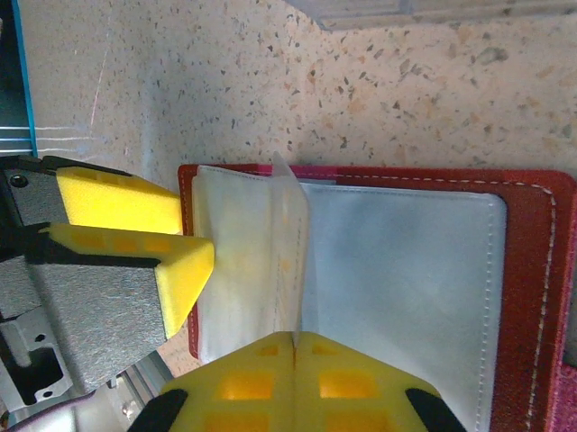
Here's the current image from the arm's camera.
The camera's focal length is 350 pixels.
how much do i slide the jaws over and up or down so they're lined up on the open wallet located at <531, 270>
Roughly is fine.
Approximately 2 inches right and 1 inch up.
How far in the gripper's pointing direction does the thin pale sheet located at <290, 252> lie beyond the fingertips? Roughly is fine.
Roughly 1 inch ahead of the tips.
Are the gripper and the thin pale sheet located at <290, 252> aligned to within 0.9 inches?
Yes.
